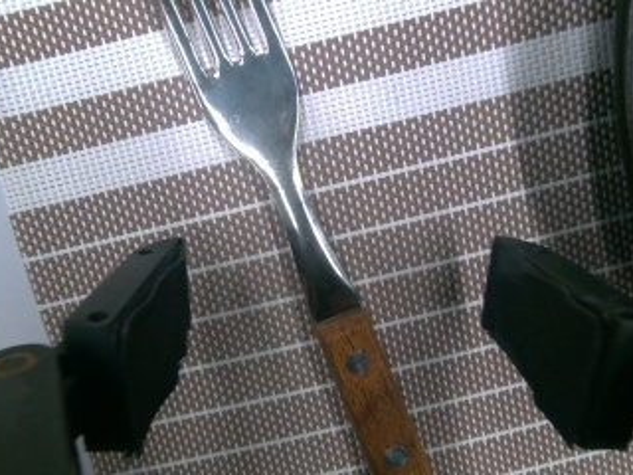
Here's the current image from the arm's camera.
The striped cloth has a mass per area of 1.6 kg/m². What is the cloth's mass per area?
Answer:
The cloth's mass per area is 1.6 kg/m².
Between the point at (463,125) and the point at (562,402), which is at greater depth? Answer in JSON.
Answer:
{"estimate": "point at (463,125)"}
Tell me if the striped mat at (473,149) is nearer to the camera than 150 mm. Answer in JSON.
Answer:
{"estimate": true}
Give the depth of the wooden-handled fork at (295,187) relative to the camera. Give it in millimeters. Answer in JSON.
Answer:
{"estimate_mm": 106}
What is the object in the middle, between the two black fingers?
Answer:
A fork
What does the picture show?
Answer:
A metal fork with a wooden handle lies on a brown and white striped woven surface, with dark gripper fingers on either side.
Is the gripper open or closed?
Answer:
Open
